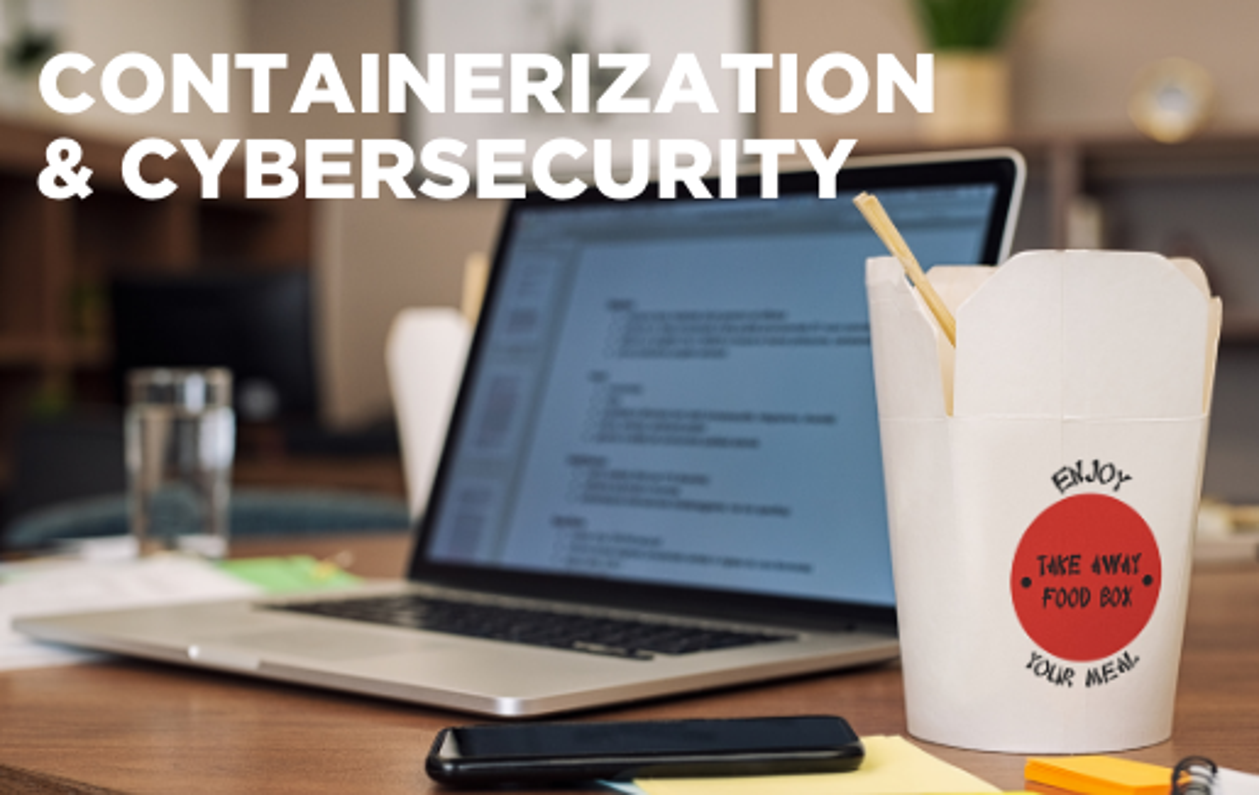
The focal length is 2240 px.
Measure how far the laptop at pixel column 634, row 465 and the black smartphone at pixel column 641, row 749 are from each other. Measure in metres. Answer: approximately 0.301 m
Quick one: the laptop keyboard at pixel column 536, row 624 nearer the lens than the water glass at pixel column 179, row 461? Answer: yes
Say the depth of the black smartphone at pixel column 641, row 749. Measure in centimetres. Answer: approximately 67.3 cm
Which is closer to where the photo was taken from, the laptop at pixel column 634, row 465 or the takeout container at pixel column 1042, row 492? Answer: the takeout container
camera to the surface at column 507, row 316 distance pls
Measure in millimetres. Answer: approximately 1062 mm
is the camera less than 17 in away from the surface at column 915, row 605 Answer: no
